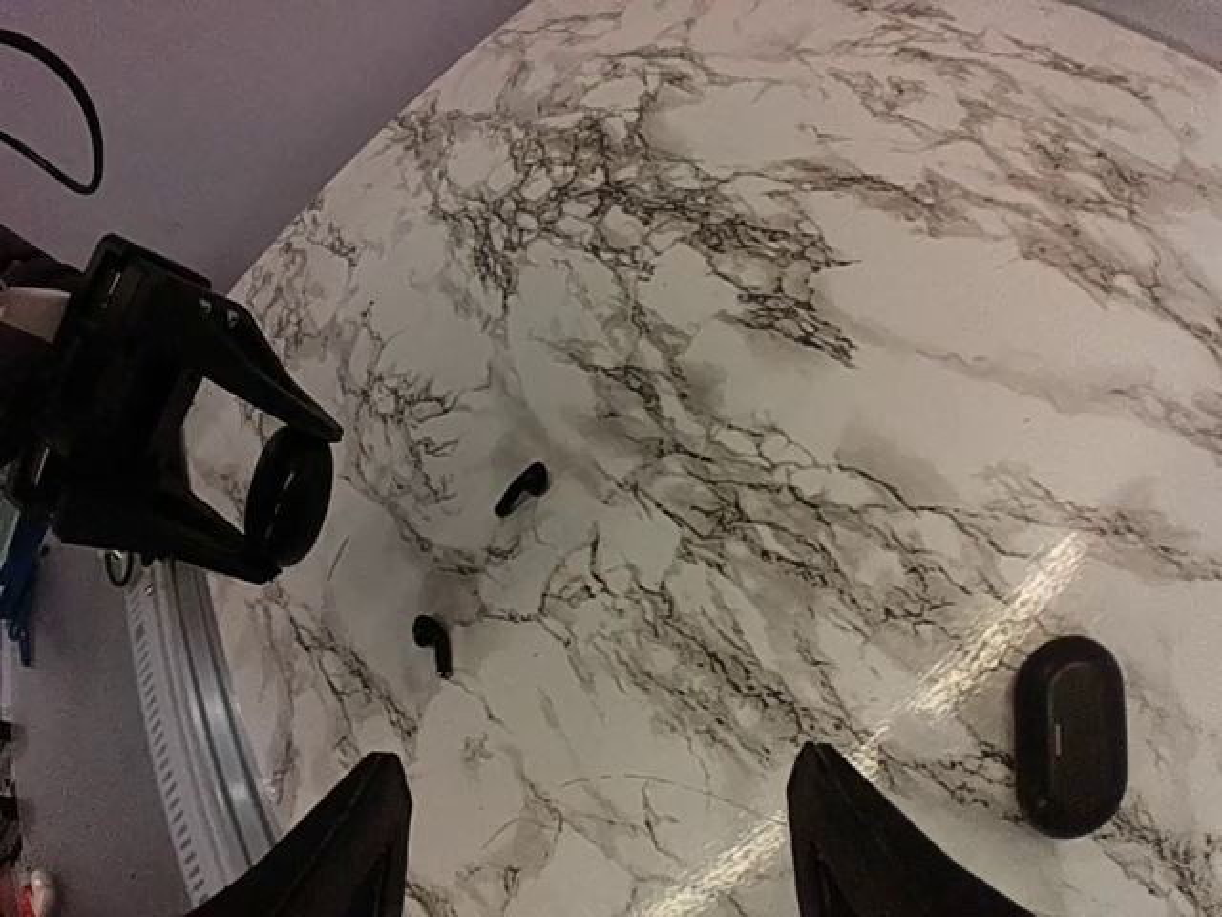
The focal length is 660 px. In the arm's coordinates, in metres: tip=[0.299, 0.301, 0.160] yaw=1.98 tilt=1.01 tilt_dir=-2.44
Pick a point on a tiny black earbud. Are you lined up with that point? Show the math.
Tiny black earbud: pixel (426, 629)
Spot straight below the gripper: (776, 771)
Offset right in the image ≈ -0.158 m
Offset up in the image ≈ 0.071 m
Image right, in the arm's axes = (cos(yaw), sin(yaw)) = (cos(1.98), sin(1.98)) = (-0.398, 0.917)
Image up, in the arm's axes = (-sin(yaw), cos(yaw)) = (-0.917, -0.398)
Move = offset right × image right + offset up × image up = -0.158 × (-0.398, 0.917) + 0.071 × (-0.917, -0.398) = (-0.002, -0.173) m
Target = tip + move = (0.299, 0.301) + (-0.002, -0.173) = (0.297, 0.128) m
Length of the move = √((-0.002)² + (-0.173)²) = 0.173 m
Lined up (within 0.02 m)? 0.173 ≥ 0.02, so no
